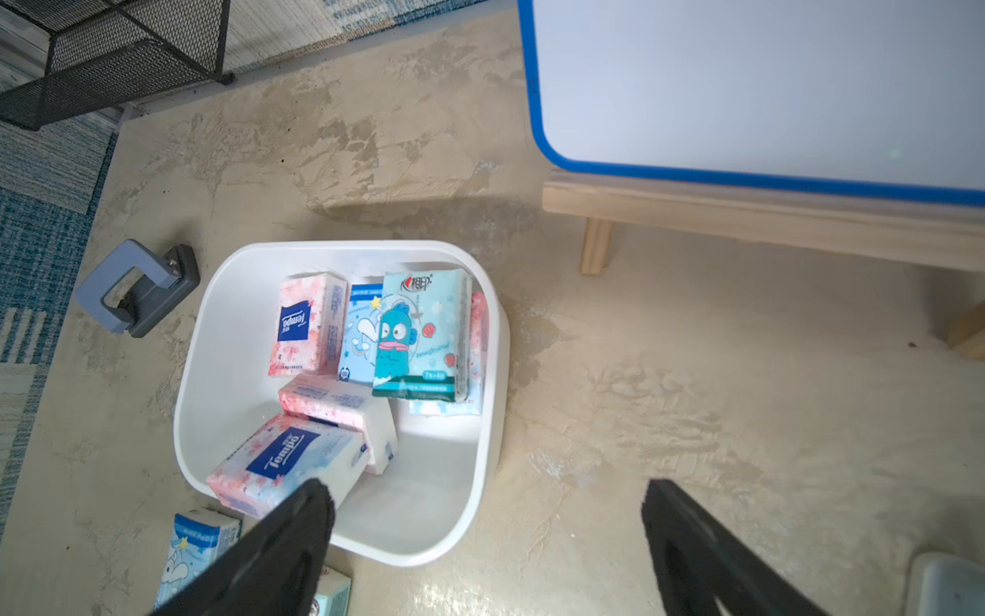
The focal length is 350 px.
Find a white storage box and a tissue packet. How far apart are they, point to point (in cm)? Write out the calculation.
White storage box: at (405, 514), depth ≈ 21.0 cm
Tissue packet: at (422, 366), depth ≈ 20.1 cm
Offset across the image ≈ 8.6 cm
Depth offset = 21.0 - 20.1 = 0.9 cm
Straight-line distance = √(offset across the image² + depth offset²) = √(8.6² + 0.9²) = 8.6 cm
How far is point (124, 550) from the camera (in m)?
0.340
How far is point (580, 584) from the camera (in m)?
0.206
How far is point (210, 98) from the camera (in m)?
0.449
